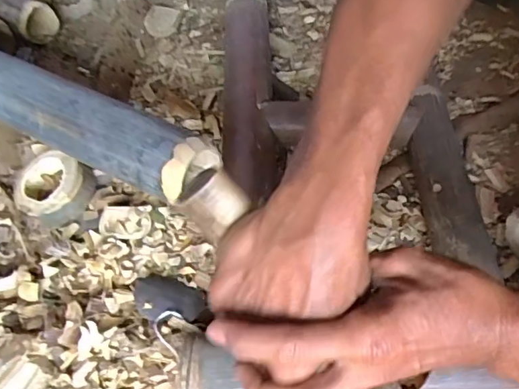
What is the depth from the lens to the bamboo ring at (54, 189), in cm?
55.4
